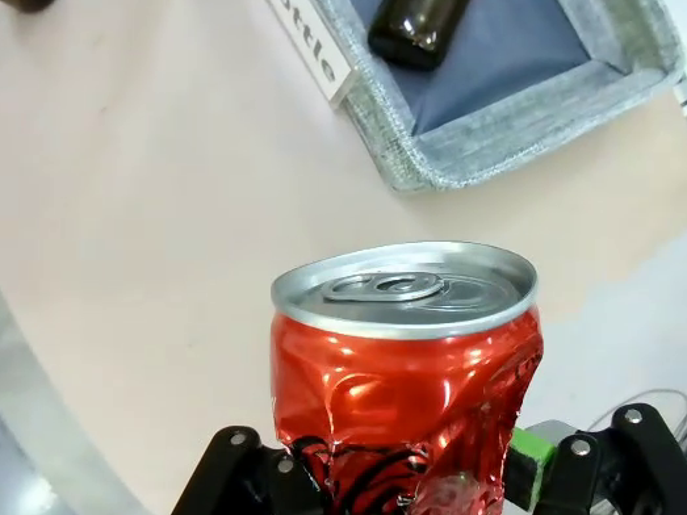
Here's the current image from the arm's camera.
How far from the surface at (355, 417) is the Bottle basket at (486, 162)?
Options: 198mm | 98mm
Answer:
198mm
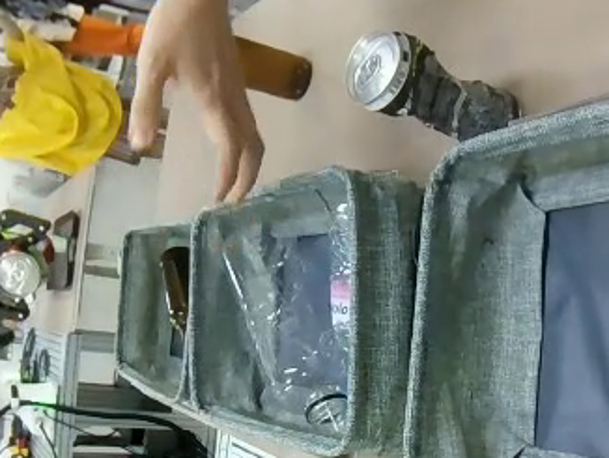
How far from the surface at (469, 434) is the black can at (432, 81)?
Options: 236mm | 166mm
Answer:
236mm
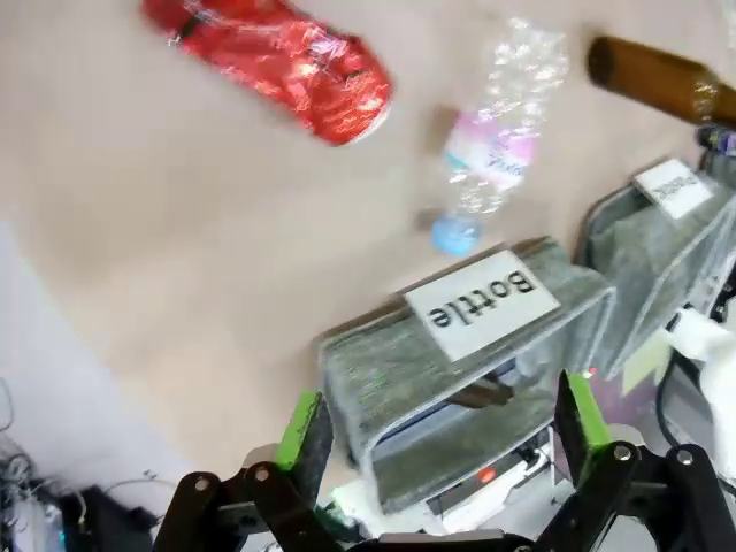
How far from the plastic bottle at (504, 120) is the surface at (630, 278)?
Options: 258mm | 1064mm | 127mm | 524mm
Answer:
258mm
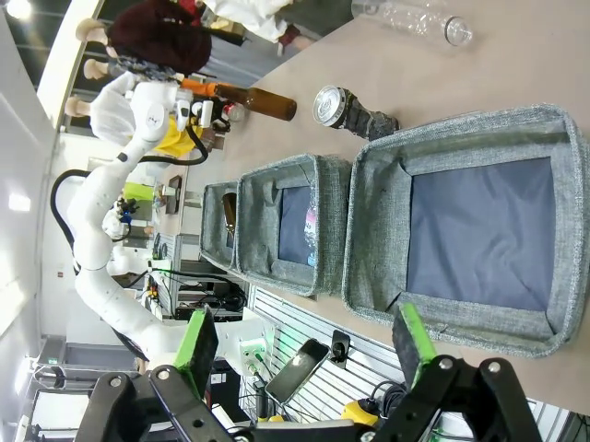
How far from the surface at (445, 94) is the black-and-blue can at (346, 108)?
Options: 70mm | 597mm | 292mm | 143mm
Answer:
143mm
